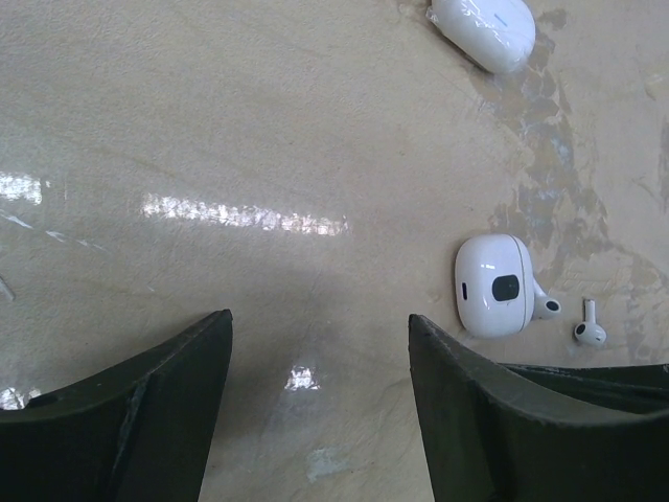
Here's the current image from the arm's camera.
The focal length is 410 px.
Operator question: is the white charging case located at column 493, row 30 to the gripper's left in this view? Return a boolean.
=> False
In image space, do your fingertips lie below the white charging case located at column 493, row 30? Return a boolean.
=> True.
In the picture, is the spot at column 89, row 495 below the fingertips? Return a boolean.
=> True.
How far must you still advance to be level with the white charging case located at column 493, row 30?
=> 13.9 centimeters in the pointing direction.
